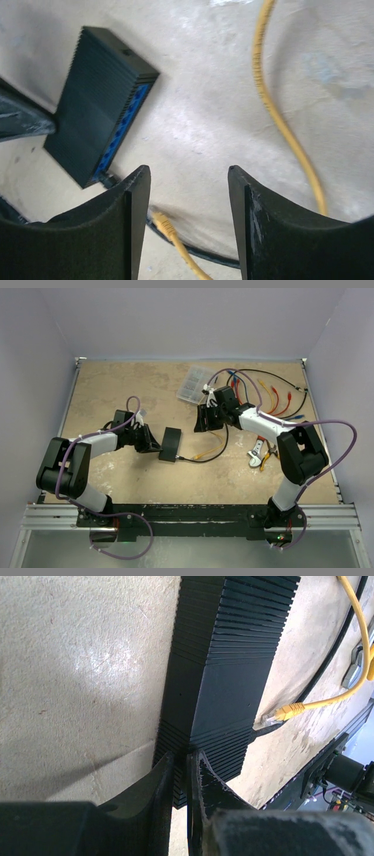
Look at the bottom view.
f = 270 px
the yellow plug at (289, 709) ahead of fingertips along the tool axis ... 0.099 m
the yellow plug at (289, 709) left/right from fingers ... right 0.101 m
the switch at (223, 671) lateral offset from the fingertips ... right 0.021 m
